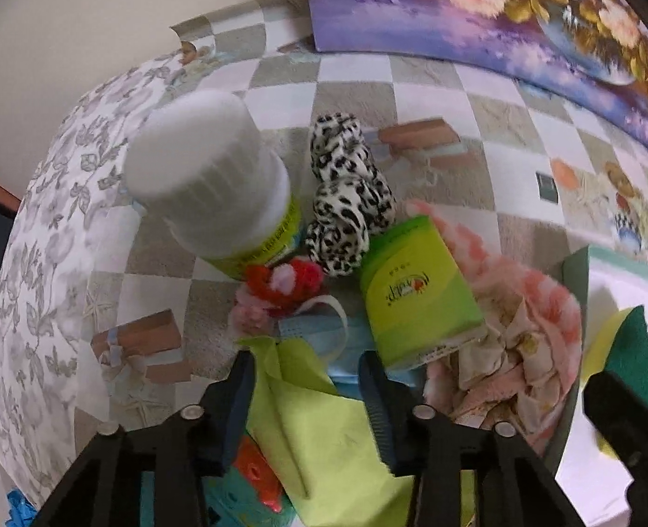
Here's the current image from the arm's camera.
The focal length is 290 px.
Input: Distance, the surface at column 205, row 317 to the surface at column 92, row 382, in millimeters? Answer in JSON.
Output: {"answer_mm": 128}
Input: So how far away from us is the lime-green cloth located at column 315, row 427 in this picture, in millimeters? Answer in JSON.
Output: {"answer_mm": 100}
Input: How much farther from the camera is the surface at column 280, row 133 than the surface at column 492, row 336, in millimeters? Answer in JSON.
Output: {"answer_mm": 98}
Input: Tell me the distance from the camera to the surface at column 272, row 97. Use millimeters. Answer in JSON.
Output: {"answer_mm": 219}
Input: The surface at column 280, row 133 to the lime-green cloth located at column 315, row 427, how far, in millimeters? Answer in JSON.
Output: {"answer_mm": 197}
